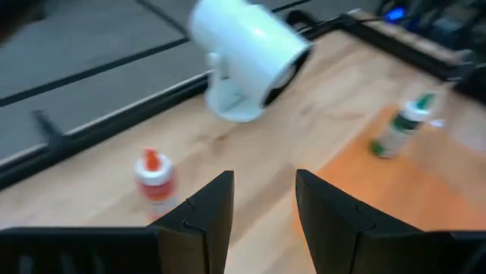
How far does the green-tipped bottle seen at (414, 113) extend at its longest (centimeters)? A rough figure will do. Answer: 12
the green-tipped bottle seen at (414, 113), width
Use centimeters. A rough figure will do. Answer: 3
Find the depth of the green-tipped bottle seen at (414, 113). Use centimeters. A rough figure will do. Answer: 33
